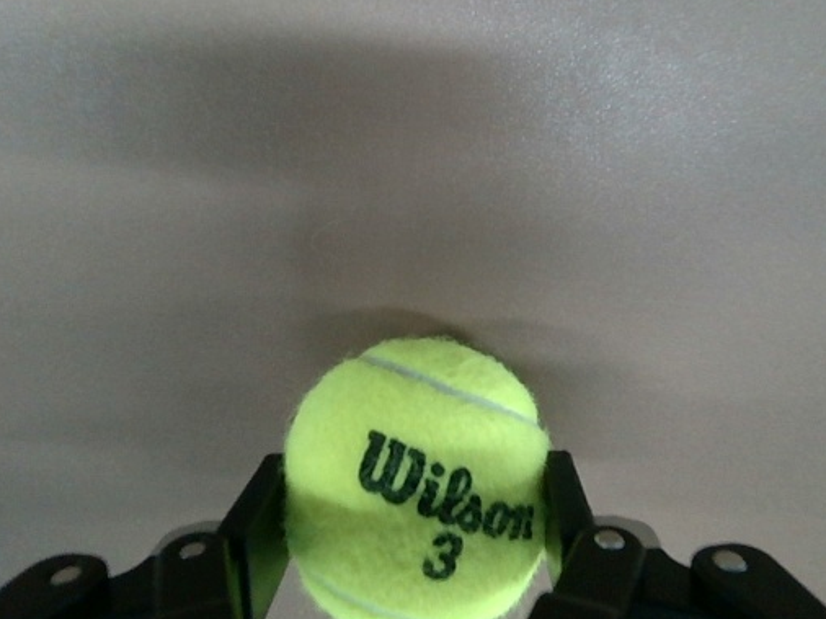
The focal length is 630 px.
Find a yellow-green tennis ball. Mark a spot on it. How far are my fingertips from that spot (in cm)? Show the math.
Where the fingertips would meet: at (417, 479), depth ~ 16.4 cm
Yellow-green tennis ball: at (417, 446), depth ~ 12.5 cm
Forward = object depth - fingertip depth = 12.5 - 16.4 = -3.9 cm
Right of the fingertips ~ 0.2 cm
Down from the fingertips ~ -2.1 cm
Total distance = sqrt(forward**2 + right**2 + down**2) = sqrt((-3.9)**2 + 0.2**2 + (-2.1)**2) = 4.4 cm
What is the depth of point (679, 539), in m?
0.190
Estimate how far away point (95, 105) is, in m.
0.157
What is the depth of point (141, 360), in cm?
17.2
